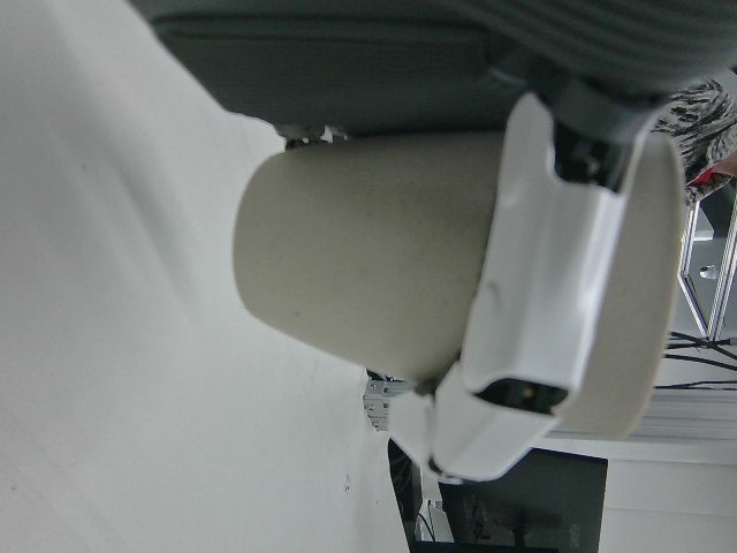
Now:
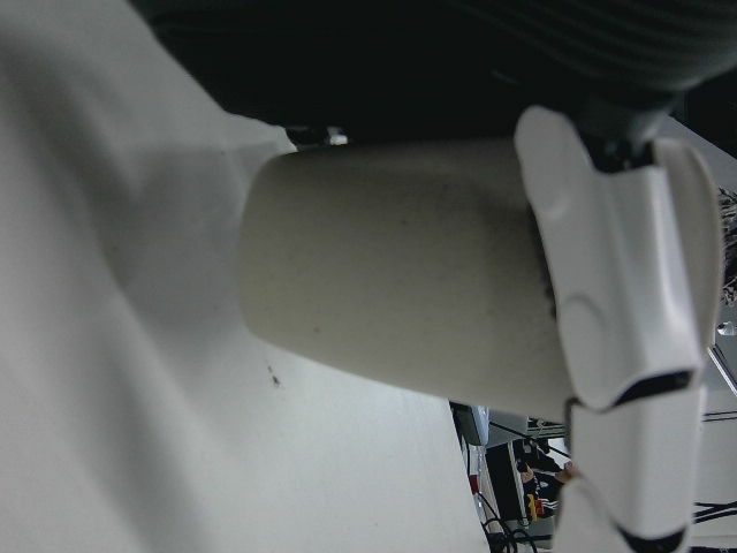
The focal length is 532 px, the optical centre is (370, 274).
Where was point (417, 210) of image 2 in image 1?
moved
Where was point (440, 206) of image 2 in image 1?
moved
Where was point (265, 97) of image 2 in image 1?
on the gripper
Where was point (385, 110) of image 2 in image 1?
moved
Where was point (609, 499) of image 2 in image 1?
moved
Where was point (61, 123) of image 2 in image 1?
out of view
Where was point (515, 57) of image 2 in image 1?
on the gripper
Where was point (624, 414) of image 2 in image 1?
moved
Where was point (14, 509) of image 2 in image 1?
out of view
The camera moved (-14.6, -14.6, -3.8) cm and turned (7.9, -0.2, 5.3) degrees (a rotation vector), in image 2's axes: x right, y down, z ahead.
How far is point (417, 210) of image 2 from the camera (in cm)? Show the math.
Match in image 1: it moved, so can't triangulate
Estimated depth ~ 10.6 cm
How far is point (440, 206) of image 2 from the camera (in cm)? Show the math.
Match in image 1: it moved, so can't triangulate
Estimated depth ~ 10.4 cm
